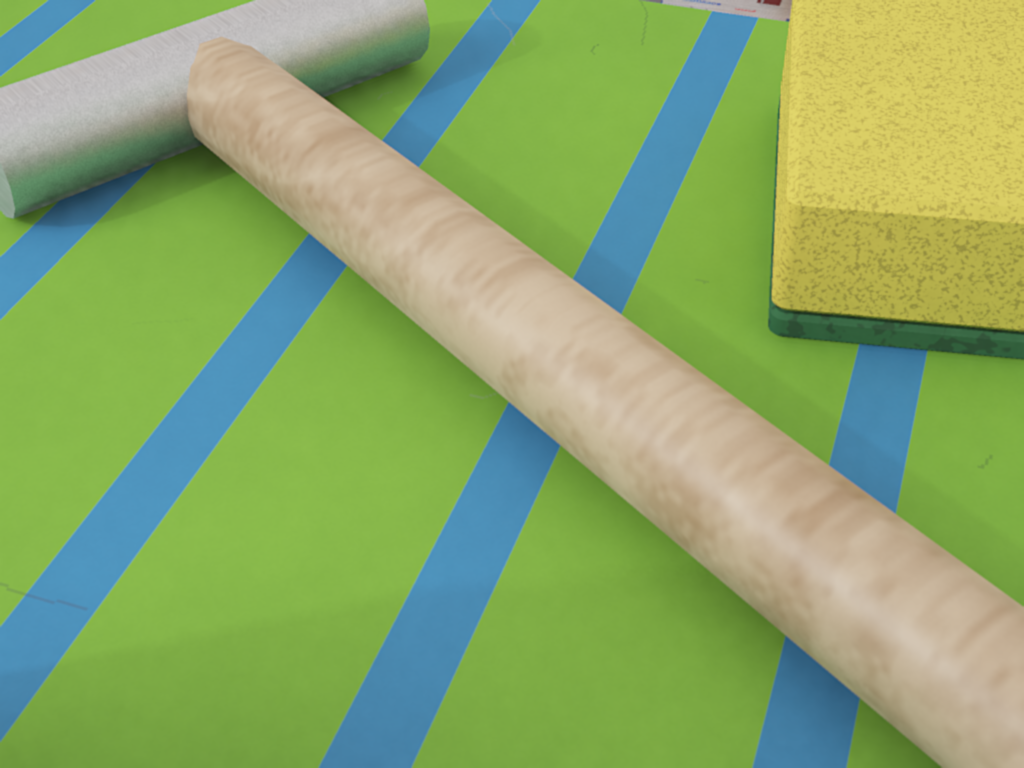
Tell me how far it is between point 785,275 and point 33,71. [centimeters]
Approximately 20.9 cm

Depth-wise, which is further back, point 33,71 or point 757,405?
Point 33,71

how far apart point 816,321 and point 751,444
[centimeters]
Approximately 6.2 cm

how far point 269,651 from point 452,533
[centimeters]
Approximately 3.7 cm

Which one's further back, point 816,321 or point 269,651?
Point 816,321

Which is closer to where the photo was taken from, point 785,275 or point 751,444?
Point 751,444

